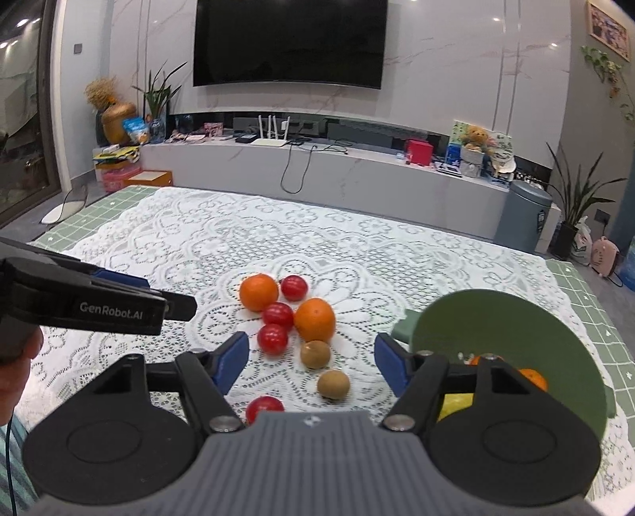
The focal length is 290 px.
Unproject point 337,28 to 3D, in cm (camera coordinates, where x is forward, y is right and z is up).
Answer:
(124.7, 13.9, 131.4)

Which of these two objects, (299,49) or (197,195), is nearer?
(197,195)

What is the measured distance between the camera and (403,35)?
1.24 meters

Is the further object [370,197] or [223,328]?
[370,197]

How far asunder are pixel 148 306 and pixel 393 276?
1.126 ft

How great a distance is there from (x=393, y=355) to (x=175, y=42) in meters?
2.37

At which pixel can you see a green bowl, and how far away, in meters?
(516, 330), 0.249 meters

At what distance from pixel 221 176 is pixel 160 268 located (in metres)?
1.51

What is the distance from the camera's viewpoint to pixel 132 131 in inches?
69.17

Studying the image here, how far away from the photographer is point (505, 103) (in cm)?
128.5

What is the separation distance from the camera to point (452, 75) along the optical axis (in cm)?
130.1

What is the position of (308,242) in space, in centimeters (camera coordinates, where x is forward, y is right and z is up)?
(47.6, -0.6, 3.9)

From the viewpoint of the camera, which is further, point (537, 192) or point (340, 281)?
point (537, 192)

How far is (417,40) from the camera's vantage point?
123.9 centimetres

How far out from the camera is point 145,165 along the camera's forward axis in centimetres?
183.8

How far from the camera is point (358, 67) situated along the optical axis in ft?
4.46

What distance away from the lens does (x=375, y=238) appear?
1.658 ft

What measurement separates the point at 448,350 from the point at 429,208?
1.41m
